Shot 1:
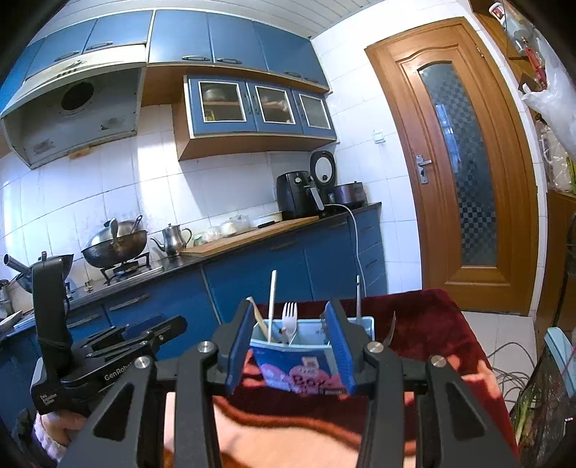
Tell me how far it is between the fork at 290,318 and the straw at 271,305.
about 4.3 cm
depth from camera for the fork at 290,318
about 35.0 cm
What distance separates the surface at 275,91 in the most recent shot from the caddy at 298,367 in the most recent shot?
about 146.5 cm
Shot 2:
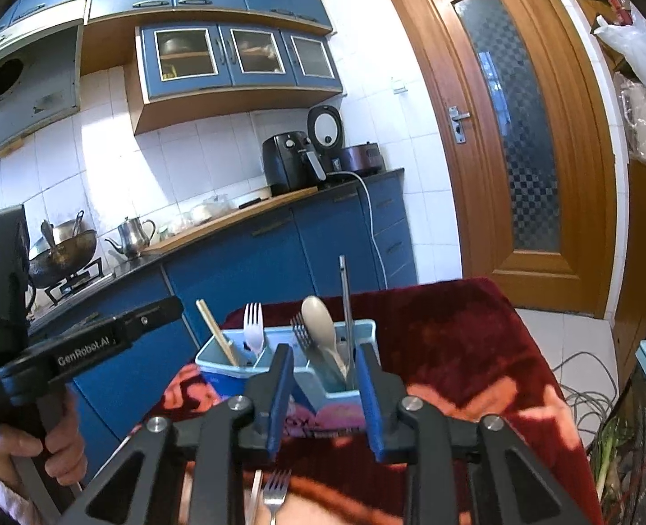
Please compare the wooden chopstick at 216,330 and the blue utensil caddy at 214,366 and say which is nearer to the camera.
the blue utensil caddy
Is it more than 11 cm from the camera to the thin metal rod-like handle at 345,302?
yes
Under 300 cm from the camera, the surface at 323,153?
yes
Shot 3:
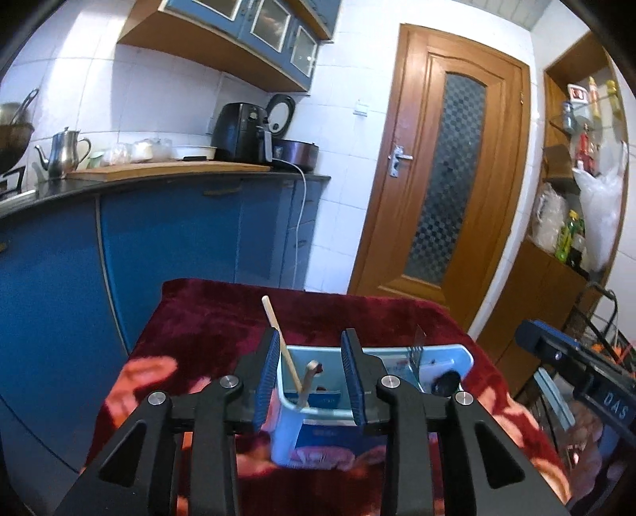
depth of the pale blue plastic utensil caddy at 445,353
about 21.7 cm
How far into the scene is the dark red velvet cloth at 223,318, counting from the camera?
about 35.8 cm
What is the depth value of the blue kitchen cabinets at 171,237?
about 52.2 cm
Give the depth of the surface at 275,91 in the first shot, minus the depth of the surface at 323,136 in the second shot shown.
-28.4 cm
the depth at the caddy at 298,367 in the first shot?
about 28.7 cm
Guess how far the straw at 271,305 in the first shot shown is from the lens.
about 37.3 cm
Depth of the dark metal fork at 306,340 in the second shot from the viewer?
about 26.9 cm
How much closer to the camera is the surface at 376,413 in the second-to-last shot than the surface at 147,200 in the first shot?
92.9 cm
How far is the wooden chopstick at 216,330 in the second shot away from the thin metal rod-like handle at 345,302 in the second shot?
about 16.4 cm
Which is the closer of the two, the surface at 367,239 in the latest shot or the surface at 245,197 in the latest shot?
the surface at 245,197 in the latest shot
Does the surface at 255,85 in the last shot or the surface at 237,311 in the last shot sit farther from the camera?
the surface at 255,85 in the last shot
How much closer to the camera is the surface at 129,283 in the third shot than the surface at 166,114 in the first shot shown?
58.7 cm
